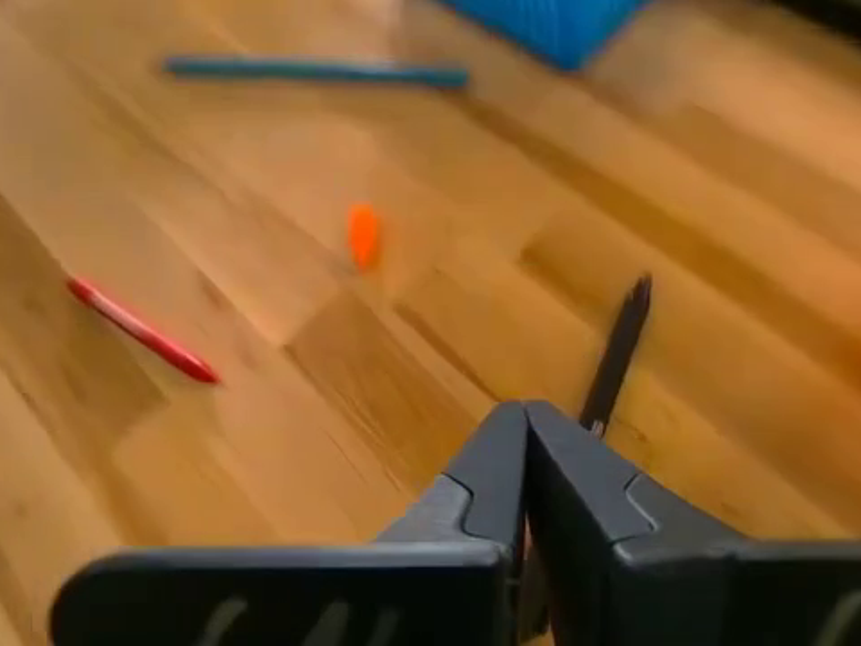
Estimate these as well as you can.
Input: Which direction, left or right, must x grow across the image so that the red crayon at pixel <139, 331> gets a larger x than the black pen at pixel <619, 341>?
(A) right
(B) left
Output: B
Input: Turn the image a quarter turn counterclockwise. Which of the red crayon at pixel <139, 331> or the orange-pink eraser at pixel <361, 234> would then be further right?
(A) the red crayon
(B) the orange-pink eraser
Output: A
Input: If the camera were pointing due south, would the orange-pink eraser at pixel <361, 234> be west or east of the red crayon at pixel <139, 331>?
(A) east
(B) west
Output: B
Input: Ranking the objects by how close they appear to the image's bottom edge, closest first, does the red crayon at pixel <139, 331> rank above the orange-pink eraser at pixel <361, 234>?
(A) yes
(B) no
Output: A
